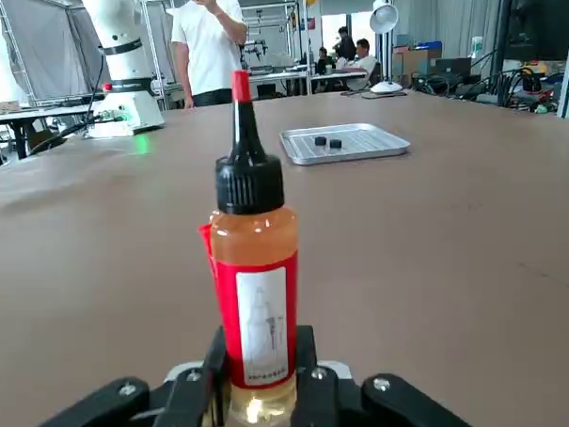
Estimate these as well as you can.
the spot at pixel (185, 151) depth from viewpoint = 75 centimeters.
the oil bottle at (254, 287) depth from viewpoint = 12 centimeters.
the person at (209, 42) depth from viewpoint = 227 centimeters.
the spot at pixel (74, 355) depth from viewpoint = 22 centimeters.
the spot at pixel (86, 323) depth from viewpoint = 25 centimeters.
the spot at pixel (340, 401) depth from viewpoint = 10 centimeters.
